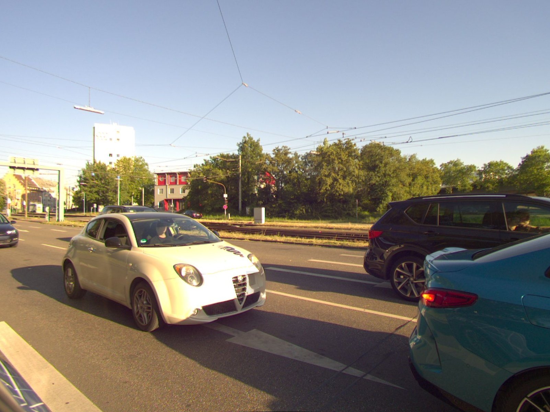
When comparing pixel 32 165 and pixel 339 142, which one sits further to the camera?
pixel 339 142

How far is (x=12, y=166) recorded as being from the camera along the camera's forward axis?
115 feet

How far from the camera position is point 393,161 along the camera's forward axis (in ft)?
160

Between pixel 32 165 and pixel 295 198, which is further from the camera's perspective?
pixel 295 198

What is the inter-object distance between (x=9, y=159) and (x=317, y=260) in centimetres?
3868

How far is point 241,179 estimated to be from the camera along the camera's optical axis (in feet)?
202

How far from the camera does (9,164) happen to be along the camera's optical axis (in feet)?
115

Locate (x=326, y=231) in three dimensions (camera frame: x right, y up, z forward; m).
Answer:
(3.74, -1.79, 24.71)

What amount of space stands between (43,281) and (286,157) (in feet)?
168

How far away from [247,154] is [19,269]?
53.0m

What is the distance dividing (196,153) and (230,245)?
22476mm

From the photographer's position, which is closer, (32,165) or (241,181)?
(32,165)

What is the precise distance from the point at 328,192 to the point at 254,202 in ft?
53.1

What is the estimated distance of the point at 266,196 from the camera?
59830 millimetres

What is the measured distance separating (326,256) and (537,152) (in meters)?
81.6

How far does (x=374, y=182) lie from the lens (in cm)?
4751

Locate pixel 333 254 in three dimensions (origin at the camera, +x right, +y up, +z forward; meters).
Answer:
(1.97, -1.57, 11.41)

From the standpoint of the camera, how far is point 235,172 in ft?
212

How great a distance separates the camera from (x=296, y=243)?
48.4ft

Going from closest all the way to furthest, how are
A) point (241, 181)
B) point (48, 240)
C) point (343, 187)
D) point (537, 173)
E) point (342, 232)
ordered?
point (48, 240)
point (342, 232)
point (343, 187)
point (241, 181)
point (537, 173)

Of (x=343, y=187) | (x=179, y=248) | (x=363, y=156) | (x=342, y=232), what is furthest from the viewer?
(x=363, y=156)

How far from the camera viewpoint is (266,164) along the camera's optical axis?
5536 centimetres

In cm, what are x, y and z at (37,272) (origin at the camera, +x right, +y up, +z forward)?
(-583, -159, 854)
